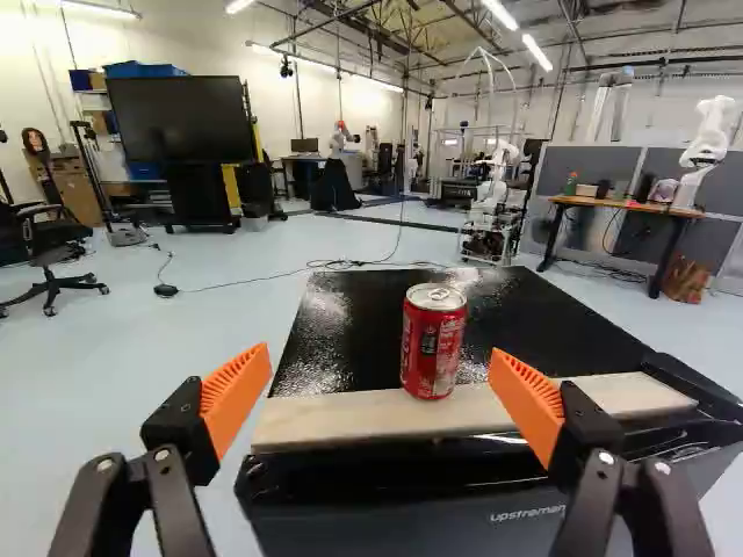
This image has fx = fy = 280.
Q1. What's the actual width across the red can at pixel column 435, row 347?
A1. ~2.0 in

Q2. longest dimension the red can at pixel column 435, row 347
A2. ~4.3 in

Q3. Work out how far the pale strip at pixel column 338, row 421 is from the camera's viewpoint.
A3. ~9.9 in

Q4. I need the actual distance from the fridge at pixel column 401, row 505 to the pale strip at pixel column 338, row 421, not the on-screen one.
A4. ~3.2 in

